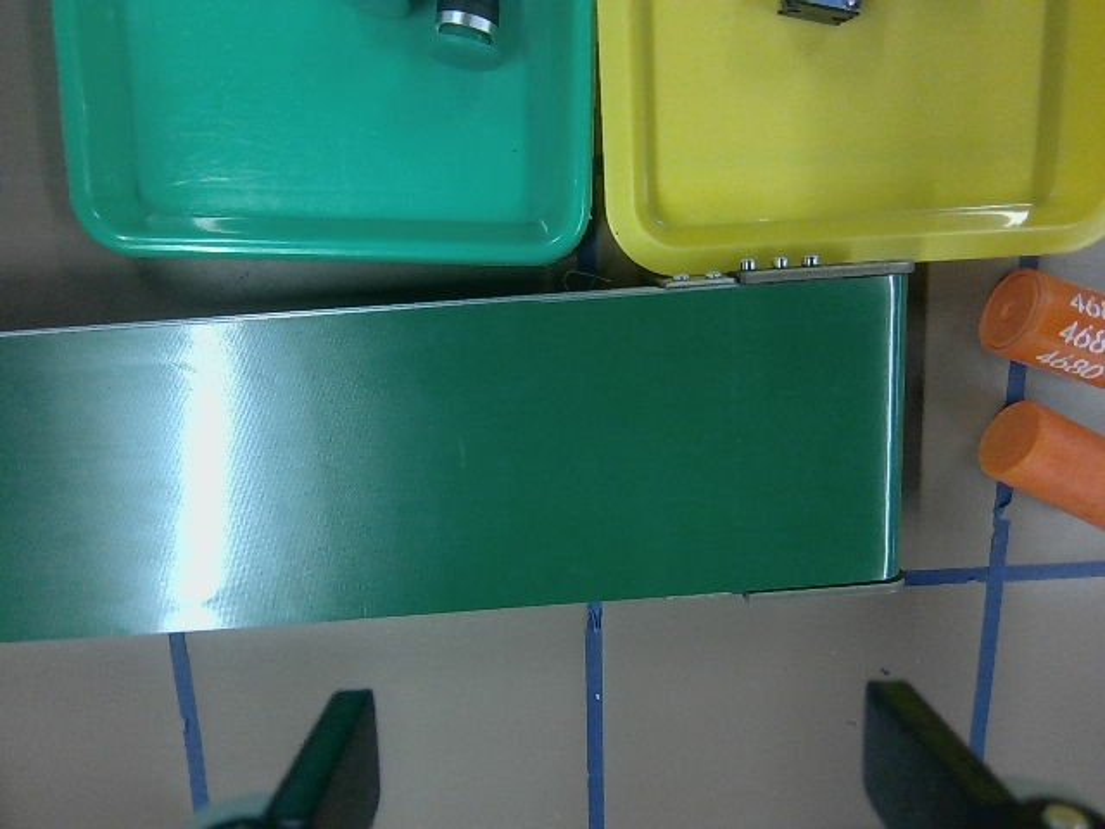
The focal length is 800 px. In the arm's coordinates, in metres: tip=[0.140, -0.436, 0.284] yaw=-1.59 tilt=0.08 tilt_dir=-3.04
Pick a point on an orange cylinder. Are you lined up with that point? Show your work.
Orange cylinder: at (1041, 453)
Where the gripper would land: (578, 457)
Error right in the picture ≈ 0.245 m
Error up in the picture ≈ -0.012 m
Picture right, in the arm's axes = (cos(yaw), sin(yaw)) = (cos(-1.59), sin(-1.59)) = (-0.019, -1.000)
Picture up, in the arm's axes = (-sin(yaw), cos(yaw)) = (1.000, -0.019)
Move = error right × picture right + error up × picture up = 0.245 × (-0.019, -1.000) + (-0.012) × (1.000, -0.019) = (-0.017, -0.245) m
New position = tip + move = (0.140, -0.436) + (-0.017, -0.245) = (0.123, -0.681) m
Length of the move = √((-0.017)² + (-0.245)²) = 0.246 m
Lined up (within 0.02 m)? 0.246 ≥ 0.02, so no
